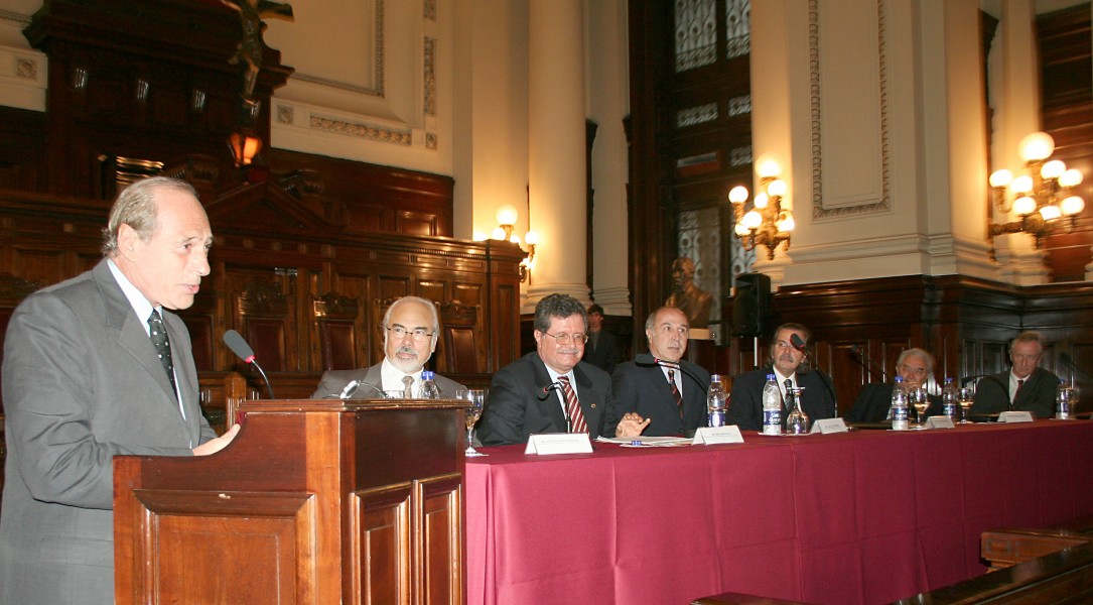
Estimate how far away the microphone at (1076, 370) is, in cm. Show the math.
Edge pixels: (1060, 354), (1092, 385)
Actual span across the line of sight ≈ 36.4 cm
Apparent span = √((1092 - 1060)² + (385 - 354)²) = 45 px
Focal length ≈ 980 px
Distance = focal length × actual span / apparent span = 980 × 36.4 / 45 = 792.7 cm
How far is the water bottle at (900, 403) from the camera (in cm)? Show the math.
Edge pixels: (900, 376), (899, 430)
Actual span across the line of sight ≈ 23.2 cm
Apparent span = √((900 - 899)² + (430 - 376)²) = 54 px
Distance = focal length × actual span / apparent span = 980 × 23.2 / 54 = 421.0 cm
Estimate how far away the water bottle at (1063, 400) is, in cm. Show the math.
Edge pixels: (1065, 381), (1063, 419)
Actual span across the line of sight ≈ 21.8 cm
Apparent span = √((1065 - 1063)² + (419 - 381)²) = 38 px
Distance = focal length × actual span / apparent span = 980 × 21.8 / 38 = 562.2 cm
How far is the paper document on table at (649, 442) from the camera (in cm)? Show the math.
Edge pixels: (597, 441), (692, 441)
Actual span across the line of sight ≈ 31.2 cm
Apparent span = 692 - 597 = 95 px
Distance = focal length × actual span / apparent span = 980 × 31.2 / 95 = 321.9 cm
